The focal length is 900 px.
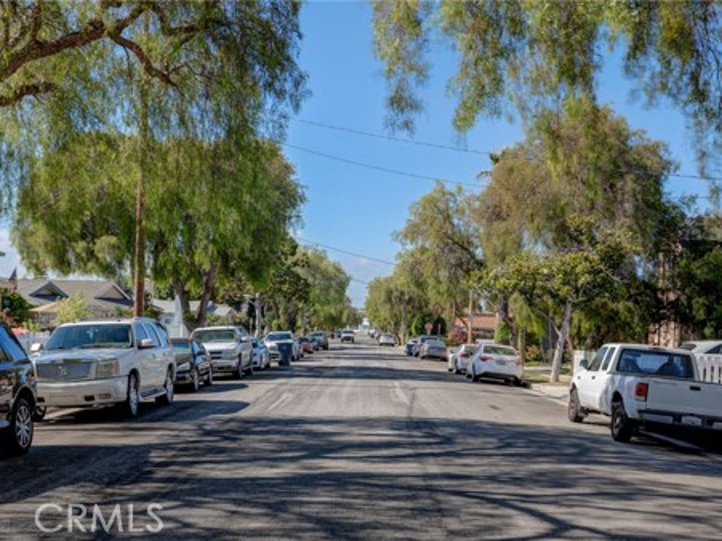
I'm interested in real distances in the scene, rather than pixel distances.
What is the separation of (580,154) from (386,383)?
14.3 m

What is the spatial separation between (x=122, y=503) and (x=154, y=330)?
10.7 meters

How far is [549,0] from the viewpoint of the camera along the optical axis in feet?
35.4

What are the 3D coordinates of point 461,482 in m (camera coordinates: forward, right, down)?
(9.59, 1.07, 2.26)

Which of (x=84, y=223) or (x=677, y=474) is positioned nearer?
(x=677, y=474)

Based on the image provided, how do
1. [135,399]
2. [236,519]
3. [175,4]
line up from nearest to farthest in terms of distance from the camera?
[236,519] < [175,4] < [135,399]

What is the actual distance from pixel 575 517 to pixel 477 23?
637cm

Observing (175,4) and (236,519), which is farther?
(175,4)

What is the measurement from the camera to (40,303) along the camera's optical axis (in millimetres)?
71023

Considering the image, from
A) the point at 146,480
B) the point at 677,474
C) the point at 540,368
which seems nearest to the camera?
the point at 146,480

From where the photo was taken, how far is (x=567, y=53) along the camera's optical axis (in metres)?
11.3

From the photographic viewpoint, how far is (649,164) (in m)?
36.8

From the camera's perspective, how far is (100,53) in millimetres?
14725

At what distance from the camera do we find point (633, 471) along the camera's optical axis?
36.3 feet

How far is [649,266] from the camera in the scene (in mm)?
39210

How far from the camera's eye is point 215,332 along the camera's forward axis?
30414 mm

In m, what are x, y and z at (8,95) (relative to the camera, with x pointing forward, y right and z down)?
(13.67, -5.37, -2.67)

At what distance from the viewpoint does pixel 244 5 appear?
13793mm

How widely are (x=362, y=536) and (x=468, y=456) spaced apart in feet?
15.5

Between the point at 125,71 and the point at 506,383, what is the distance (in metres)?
22.0

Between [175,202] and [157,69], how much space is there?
3.12m

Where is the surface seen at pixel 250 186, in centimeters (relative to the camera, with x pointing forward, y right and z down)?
(1591, -195, -149)

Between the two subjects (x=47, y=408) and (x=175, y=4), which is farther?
(x=47, y=408)
